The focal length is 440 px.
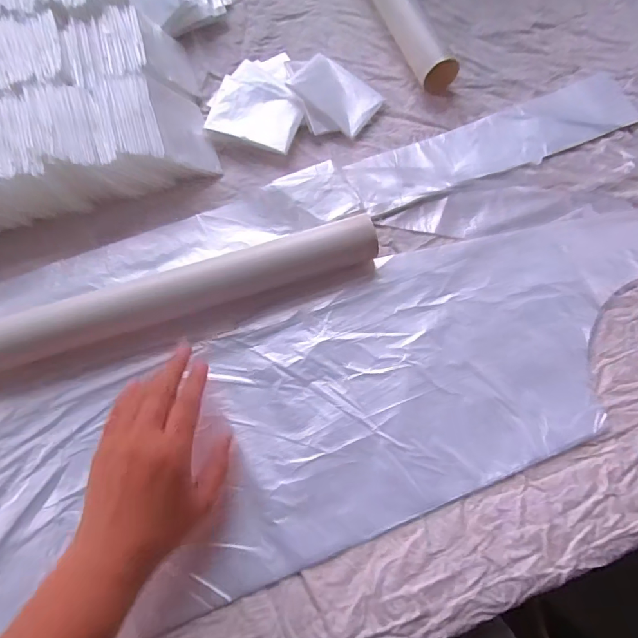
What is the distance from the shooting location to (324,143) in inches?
17.40

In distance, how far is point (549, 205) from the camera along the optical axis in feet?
1.370

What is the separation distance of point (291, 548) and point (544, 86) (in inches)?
19.92

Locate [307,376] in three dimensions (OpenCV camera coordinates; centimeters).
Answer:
(-0.9, 4.7, 36.1)

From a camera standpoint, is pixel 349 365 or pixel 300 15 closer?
pixel 349 365

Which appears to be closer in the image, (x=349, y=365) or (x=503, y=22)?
(x=349, y=365)

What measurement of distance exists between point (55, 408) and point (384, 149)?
373 millimetres

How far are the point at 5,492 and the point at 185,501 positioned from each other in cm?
15.7

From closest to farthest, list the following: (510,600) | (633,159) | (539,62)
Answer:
(510,600)
(633,159)
(539,62)

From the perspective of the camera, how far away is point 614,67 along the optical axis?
47.7cm

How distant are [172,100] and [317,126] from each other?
14.0cm

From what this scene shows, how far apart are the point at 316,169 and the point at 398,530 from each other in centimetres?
31.2

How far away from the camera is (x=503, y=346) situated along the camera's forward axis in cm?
37.0

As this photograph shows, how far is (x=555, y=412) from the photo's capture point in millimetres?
348

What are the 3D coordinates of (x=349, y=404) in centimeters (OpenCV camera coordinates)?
(2.4, 6.9, 35.3)

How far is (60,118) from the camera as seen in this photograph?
0.381 meters

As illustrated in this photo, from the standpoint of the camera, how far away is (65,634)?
233mm

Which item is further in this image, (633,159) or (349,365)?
(633,159)

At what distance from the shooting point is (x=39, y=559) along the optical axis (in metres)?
0.311

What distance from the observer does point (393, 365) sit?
36.3 centimetres

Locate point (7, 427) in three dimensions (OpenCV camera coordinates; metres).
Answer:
(-0.245, 0.086, 0.345)

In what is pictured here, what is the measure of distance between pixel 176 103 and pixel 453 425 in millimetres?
386

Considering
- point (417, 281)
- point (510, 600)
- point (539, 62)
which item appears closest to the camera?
point (510, 600)
